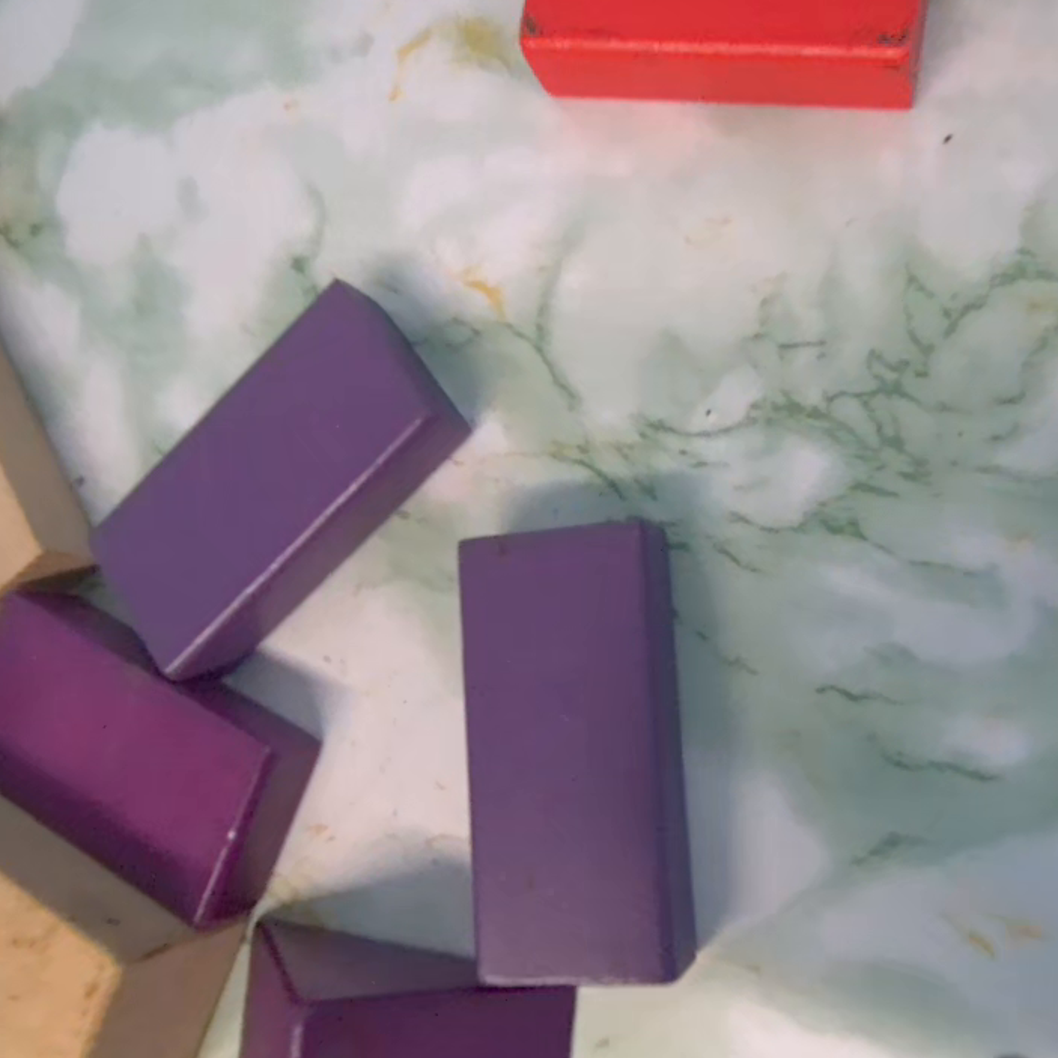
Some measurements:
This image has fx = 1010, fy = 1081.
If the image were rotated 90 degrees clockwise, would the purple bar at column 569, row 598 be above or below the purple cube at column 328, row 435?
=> Below.
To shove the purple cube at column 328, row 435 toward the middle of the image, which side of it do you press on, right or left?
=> Left.
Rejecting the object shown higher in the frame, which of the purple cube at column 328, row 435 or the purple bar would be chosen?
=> The purple bar.
